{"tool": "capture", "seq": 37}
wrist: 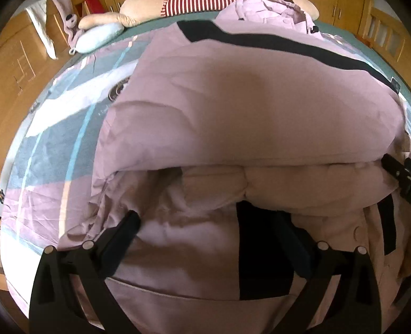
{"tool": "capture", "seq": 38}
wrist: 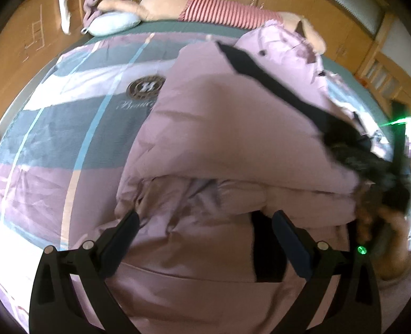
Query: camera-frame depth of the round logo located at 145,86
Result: 25.6 cm
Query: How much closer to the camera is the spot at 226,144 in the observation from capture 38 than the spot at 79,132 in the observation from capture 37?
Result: 7.8 cm
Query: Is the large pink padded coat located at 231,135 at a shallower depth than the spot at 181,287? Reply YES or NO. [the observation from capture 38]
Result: NO
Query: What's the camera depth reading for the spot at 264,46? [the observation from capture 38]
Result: 27.3 cm
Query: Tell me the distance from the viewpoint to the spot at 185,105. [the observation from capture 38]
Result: 14.1 cm
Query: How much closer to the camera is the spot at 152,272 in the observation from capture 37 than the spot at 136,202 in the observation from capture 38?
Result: 4.5 cm
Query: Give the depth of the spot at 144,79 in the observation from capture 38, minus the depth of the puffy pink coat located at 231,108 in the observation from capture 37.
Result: 18.0 cm
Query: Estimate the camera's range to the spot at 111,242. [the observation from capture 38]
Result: 6.9 cm
